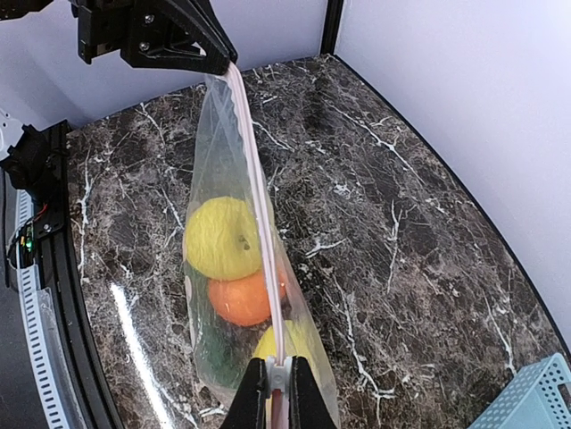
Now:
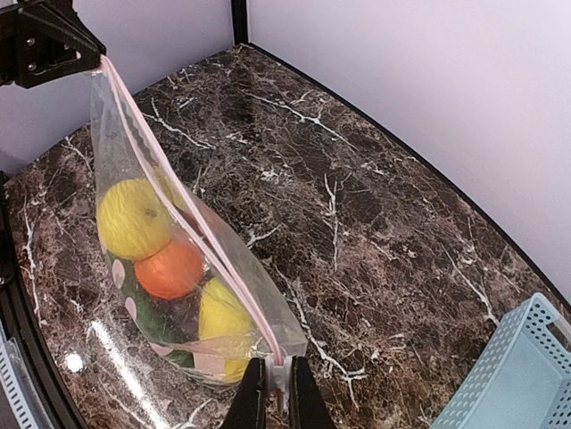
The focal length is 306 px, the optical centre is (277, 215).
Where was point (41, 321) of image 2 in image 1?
[83, 278]
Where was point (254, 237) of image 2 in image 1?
[319, 245]
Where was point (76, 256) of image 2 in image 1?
[135, 222]
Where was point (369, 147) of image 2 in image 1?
[435, 184]
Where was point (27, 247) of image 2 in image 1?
[82, 201]
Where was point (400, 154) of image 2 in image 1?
[461, 197]
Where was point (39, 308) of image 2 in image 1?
[84, 265]
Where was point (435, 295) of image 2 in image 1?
[468, 335]
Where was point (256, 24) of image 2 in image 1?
[345, 40]
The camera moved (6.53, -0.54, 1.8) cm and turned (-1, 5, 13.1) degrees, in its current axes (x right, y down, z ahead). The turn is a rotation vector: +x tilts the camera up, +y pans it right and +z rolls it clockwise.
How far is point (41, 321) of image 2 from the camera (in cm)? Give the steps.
Same point in image 1: (83, 278)
Lens distortion: too large to triangulate
Depth by eye: about 36.3 cm
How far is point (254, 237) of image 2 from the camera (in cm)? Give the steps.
Same point in image 1: (319, 245)
Lens distortion: small
With the camera's turn undone = (319, 245) rotated by (1, -5, -13.1) degrees = (297, 232)
Shift in x = 297 - 254 = 43 px
Pixels from centre = 297 - 277 = 20 px
Depth = (focal length * move right - pixels from centre * move ahead) / shift = (306 * 6.53 - 20 * 1.8) / 43 = (1998.18 - 36) / 43 = 1962.18 / 43 = 45.6 cm
